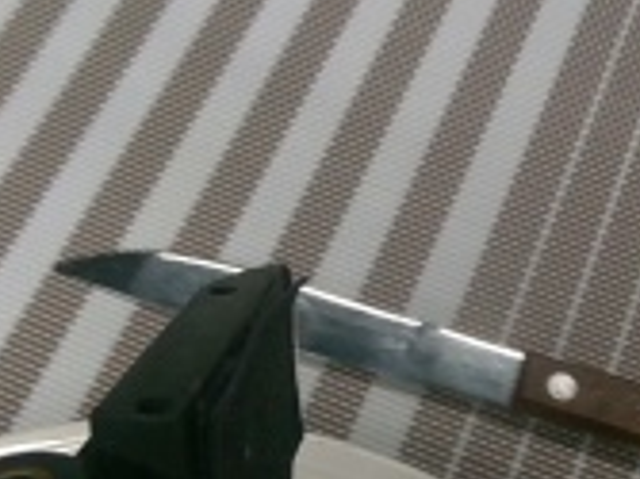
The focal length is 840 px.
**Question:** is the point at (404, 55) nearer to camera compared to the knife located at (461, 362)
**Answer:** No.

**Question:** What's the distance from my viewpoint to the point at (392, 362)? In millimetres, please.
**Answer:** 185 mm.

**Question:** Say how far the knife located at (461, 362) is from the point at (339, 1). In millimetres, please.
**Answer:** 104 mm.

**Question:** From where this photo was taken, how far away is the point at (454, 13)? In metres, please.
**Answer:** 0.224 m.

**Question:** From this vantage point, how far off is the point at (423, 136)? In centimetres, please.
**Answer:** 20.9 cm.

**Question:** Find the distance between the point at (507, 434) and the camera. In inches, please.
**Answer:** 6.9 in.

